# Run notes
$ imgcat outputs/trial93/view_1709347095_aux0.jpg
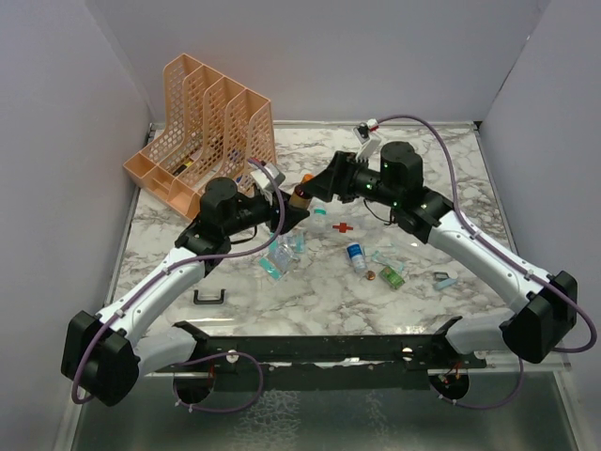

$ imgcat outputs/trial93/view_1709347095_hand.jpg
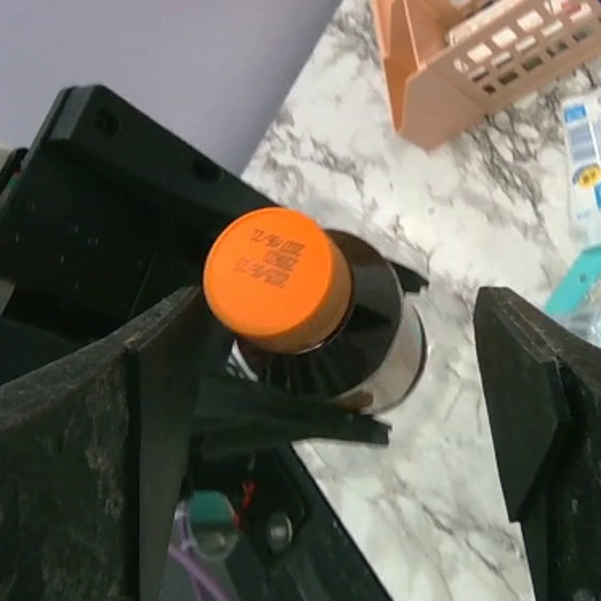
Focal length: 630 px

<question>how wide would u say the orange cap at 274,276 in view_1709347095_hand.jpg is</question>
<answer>From the image, the width of the orange cap at 274,276 in view_1709347095_hand.jpg is estimated at 32 mm.</answer>
